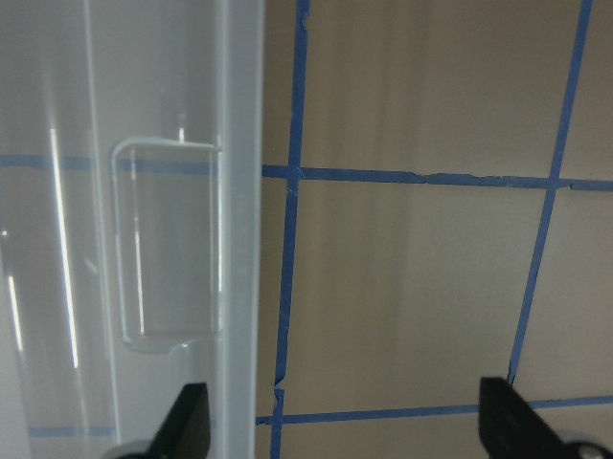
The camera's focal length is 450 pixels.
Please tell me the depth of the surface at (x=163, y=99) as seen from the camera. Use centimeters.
Maybe 33cm.
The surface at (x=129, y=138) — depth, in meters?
0.34m.
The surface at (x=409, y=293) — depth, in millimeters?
About 410mm from the camera.
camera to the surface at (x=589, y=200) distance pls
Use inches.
Around 16in.
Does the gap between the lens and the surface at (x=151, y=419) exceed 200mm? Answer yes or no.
yes
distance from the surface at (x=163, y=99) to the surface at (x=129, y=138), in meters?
0.04m or so.
